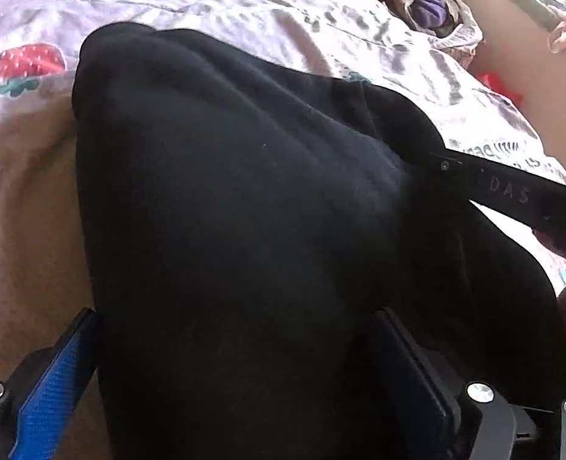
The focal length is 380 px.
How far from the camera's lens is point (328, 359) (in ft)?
0.32

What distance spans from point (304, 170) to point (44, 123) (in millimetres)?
153

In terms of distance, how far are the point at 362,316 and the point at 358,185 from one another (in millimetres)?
57

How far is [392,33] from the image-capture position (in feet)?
1.53

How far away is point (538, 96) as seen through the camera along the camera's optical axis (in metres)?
1.26

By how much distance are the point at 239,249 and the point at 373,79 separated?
29.5 centimetres

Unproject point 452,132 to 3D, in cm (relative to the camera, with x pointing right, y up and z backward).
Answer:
(16.4, 9.1, -32.7)

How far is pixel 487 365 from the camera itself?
132 mm

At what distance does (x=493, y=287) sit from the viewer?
0.466 ft

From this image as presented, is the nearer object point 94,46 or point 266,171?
point 266,171

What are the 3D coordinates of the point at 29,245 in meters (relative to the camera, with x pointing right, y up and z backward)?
(-0.107, -0.008, -0.134)

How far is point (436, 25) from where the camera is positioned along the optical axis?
121.3 centimetres

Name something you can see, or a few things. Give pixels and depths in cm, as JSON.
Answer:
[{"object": "black garment", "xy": [253, 269], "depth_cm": 10.4}]

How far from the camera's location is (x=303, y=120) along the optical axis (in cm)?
16.3

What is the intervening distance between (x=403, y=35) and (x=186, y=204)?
514mm

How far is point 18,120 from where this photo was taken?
0.17 meters

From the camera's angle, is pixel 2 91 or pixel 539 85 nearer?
pixel 2 91

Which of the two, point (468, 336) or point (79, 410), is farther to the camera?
point (468, 336)
